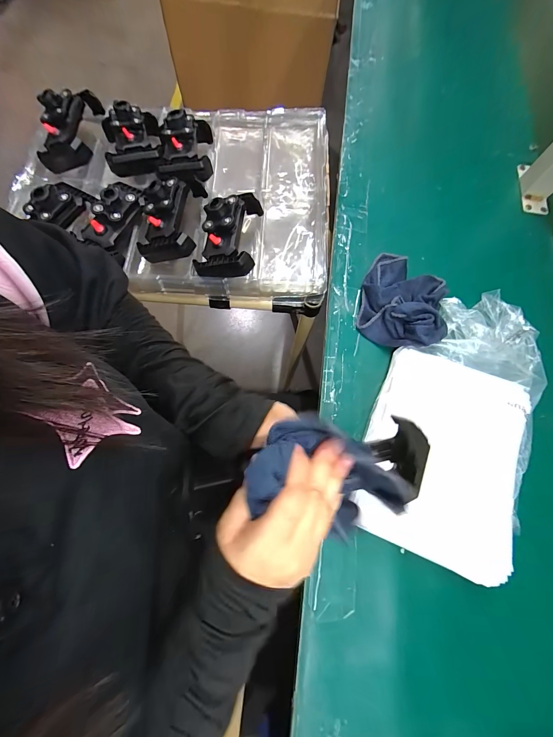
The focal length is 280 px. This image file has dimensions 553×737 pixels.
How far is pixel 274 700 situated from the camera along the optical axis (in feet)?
2.706

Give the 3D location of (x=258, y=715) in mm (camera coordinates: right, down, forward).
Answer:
(-53, 991, 807)

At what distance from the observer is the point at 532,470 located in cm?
36.7

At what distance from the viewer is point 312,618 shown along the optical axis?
0.999 ft

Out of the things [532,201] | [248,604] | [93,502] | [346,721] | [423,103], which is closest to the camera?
[93,502]

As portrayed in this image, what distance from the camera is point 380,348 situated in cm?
38.9

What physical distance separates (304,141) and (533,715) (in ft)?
2.811

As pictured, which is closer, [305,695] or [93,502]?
[93,502]

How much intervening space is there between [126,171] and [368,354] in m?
0.487

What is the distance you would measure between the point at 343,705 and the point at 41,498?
1.191 ft

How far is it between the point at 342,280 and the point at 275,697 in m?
1.175

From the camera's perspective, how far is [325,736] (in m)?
0.278

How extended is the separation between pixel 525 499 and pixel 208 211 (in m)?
0.576

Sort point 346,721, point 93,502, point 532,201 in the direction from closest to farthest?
point 93,502 → point 346,721 → point 532,201

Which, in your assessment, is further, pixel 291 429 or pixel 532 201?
pixel 532 201

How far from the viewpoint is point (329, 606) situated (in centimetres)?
30.9

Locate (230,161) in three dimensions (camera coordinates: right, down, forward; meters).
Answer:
(-0.087, -0.392, 0.536)

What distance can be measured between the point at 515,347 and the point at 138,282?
0.535m

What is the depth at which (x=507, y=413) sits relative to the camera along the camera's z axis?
320 millimetres

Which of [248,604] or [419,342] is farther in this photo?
[419,342]

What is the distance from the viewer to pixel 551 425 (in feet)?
1.213

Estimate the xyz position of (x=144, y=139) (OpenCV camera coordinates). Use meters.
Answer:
(-0.216, -0.374, 0.463)

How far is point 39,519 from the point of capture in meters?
0.141
